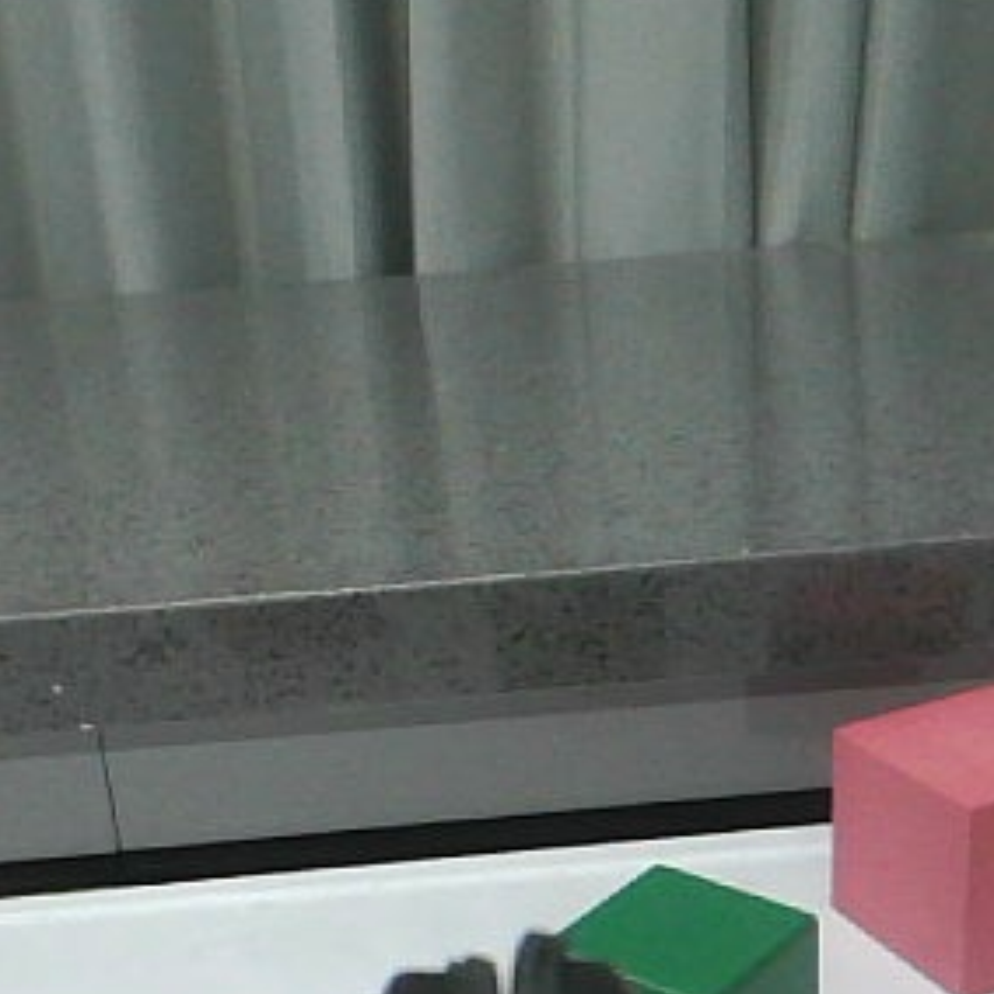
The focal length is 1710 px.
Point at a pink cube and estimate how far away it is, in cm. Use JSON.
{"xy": [981, 810], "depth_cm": 44.3}
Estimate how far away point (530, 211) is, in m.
1.107
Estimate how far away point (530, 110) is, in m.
1.087
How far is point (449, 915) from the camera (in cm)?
53.3
